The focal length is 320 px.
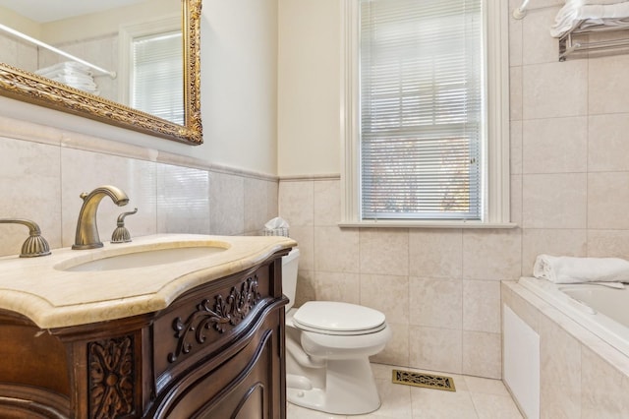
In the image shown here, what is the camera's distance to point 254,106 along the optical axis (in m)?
1.84

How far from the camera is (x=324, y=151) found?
6.75 feet

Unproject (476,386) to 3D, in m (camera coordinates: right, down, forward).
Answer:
(0.87, 0.94, 1.72)

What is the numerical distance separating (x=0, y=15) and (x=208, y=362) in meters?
0.89

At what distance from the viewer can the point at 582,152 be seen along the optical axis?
167cm

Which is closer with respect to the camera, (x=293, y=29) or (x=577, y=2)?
(x=577, y=2)

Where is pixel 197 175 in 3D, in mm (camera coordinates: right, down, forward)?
(-492, -142, 1346)

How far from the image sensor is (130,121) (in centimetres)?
102

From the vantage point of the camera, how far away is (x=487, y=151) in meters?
1.79

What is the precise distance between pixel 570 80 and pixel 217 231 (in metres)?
1.97

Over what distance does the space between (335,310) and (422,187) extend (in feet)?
2.91

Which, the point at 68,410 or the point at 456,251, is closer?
the point at 68,410

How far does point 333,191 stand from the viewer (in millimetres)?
2023

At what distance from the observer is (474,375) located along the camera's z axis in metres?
1.81

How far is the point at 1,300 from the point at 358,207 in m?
1.73

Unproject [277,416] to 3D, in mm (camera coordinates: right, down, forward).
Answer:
(-97, 542, 841)

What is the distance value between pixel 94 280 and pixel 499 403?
73.2 inches

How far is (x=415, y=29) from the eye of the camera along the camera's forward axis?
6.25 ft

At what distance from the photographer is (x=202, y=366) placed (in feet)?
1.73

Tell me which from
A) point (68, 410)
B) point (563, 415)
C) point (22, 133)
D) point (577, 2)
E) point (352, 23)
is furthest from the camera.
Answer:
point (352, 23)

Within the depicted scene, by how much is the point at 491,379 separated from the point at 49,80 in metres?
2.30

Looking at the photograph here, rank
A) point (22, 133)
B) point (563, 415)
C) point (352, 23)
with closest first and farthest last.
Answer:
point (22, 133)
point (563, 415)
point (352, 23)

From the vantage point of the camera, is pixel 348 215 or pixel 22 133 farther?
pixel 348 215
